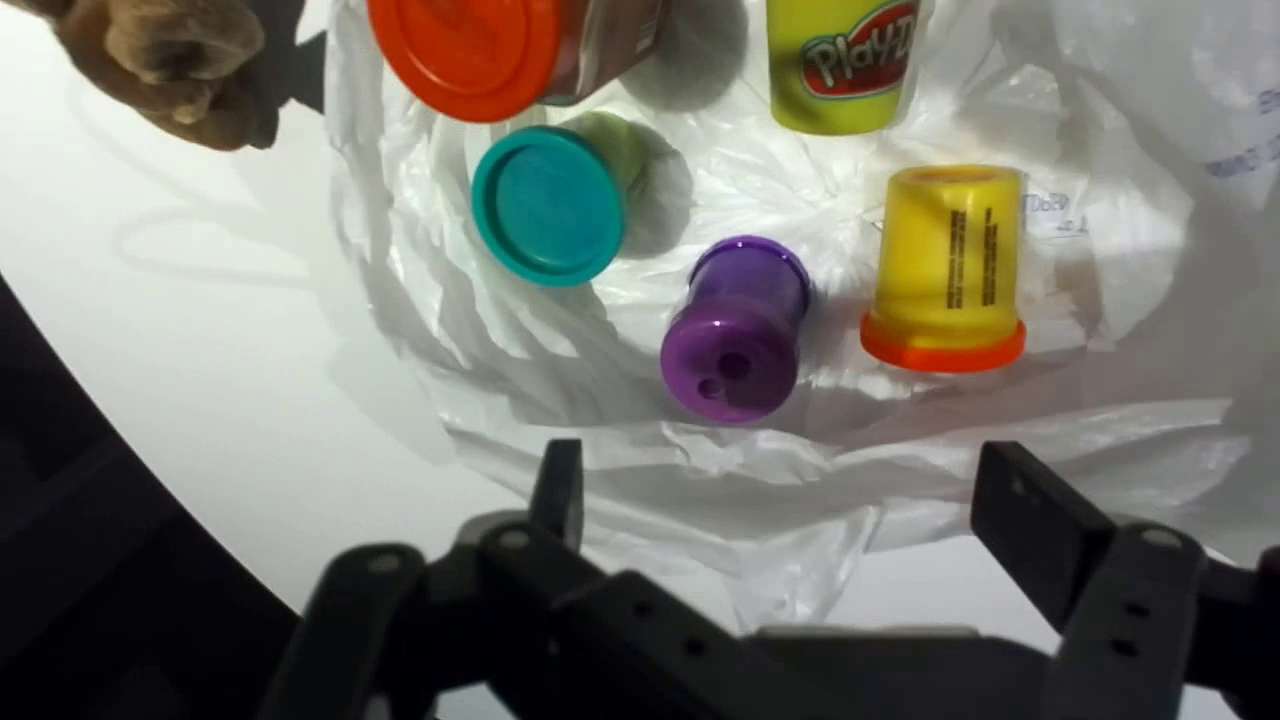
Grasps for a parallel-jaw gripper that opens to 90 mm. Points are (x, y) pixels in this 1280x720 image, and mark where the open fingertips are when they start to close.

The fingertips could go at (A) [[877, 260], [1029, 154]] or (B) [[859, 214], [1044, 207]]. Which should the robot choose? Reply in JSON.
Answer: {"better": "B", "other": "finger_hits_object"}

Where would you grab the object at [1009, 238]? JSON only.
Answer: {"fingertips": [[831, 239], [1073, 250]]}

